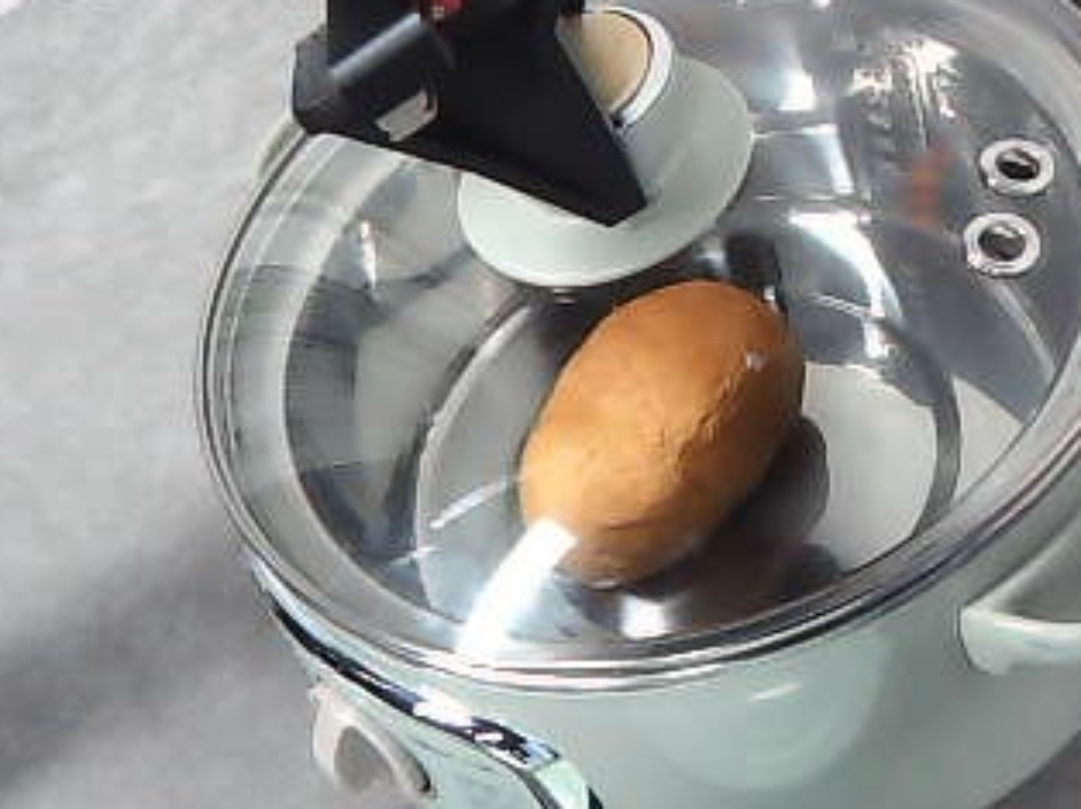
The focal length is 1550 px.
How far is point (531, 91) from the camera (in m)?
0.324
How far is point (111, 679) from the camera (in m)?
0.554
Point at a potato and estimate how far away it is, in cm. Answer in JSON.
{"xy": [666, 432], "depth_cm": 40.2}
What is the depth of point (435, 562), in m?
0.475
